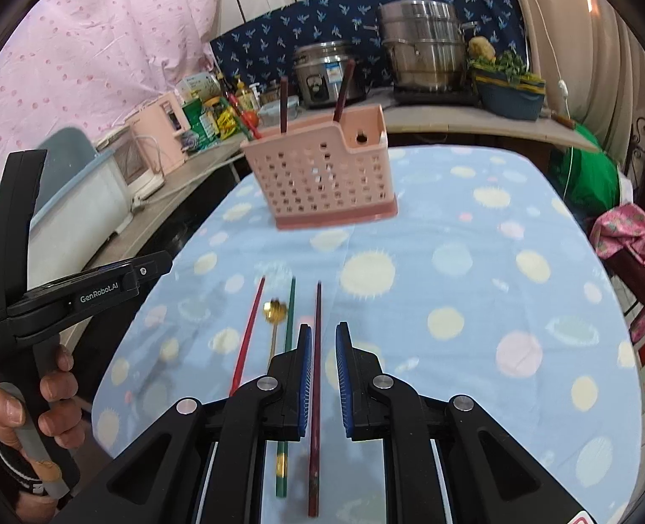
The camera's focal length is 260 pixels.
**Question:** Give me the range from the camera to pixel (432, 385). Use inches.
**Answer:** 7.3 inches

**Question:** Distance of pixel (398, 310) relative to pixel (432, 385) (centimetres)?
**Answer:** 8.4 centimetres

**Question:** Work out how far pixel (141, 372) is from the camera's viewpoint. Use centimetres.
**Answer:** 26.4 centimetres

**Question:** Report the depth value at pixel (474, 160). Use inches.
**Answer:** 16.7 inches

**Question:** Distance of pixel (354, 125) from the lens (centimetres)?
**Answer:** 32.2 centimetres

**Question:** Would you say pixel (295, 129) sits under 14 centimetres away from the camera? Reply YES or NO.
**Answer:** NO

